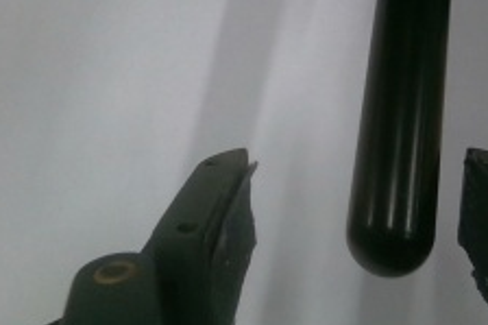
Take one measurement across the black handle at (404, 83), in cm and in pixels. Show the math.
True span ≈ 1.6 cm
Edges: (366, 81), (443, 86)
Span in the image = √((443 - 366)² + (86 - 81)²) = 77 px
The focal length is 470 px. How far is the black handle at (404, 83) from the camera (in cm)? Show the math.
Distance from the camera = focal length × true span / span in the image = 470 × 1.6 / 77 = 9.8 cm
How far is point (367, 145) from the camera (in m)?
0.098
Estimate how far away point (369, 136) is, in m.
0.098
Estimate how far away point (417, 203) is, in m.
0.092
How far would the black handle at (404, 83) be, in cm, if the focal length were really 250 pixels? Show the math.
Distance from the camera = focal length × true span / span in the image = 250 × 1.6 / 77 = 5.2 cm
